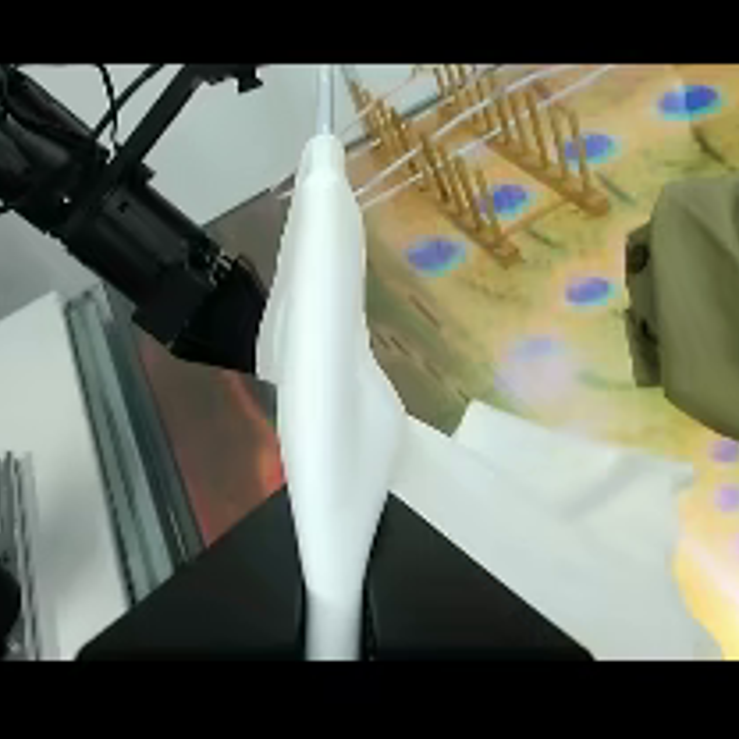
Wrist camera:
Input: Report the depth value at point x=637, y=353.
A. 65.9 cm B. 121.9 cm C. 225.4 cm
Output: A
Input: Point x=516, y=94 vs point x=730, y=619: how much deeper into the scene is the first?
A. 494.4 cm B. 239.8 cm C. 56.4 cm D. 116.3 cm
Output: C
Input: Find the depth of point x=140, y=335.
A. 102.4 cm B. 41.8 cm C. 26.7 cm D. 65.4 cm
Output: A
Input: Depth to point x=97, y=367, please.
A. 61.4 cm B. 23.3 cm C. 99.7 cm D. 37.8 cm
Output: C
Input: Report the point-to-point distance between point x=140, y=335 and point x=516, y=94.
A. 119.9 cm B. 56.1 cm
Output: B
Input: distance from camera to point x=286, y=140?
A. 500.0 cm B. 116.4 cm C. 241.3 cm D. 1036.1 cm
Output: B
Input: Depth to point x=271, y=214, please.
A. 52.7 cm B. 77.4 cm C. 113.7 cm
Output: C
